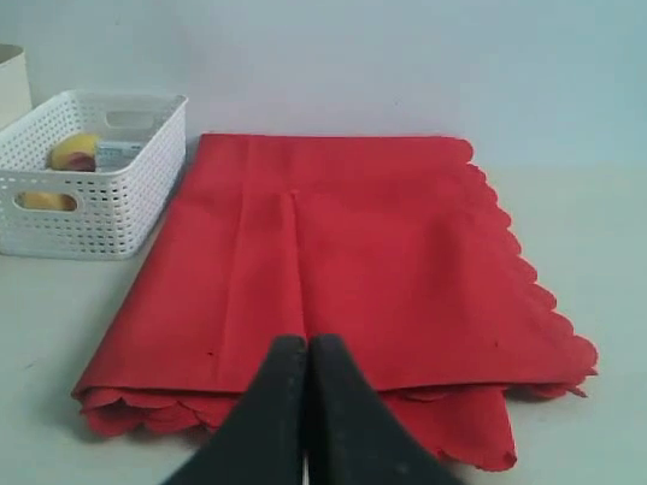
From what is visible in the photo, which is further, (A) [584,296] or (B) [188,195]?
(B) [188,195]

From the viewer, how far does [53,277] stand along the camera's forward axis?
500 mm

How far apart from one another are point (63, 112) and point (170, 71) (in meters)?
0.126

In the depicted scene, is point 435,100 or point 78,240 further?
point 435,100

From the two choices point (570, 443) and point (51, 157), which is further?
point (51, 157)

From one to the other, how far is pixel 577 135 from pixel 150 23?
1.601 feet

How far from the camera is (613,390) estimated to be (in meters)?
0.405

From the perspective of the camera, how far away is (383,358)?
1.330 feet

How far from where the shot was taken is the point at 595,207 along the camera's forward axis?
62.5cm

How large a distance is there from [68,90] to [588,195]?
58.4 centimetres

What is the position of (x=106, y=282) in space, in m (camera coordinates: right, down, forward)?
(-0.181, 0.033, 0.495)

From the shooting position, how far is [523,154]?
2.284 feet

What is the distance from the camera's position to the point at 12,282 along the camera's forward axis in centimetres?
49.1

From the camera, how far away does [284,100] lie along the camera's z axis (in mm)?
662

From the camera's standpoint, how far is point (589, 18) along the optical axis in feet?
1.996

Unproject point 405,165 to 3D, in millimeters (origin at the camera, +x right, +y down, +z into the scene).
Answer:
(89, -84, 643)

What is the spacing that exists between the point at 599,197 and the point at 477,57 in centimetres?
19.8
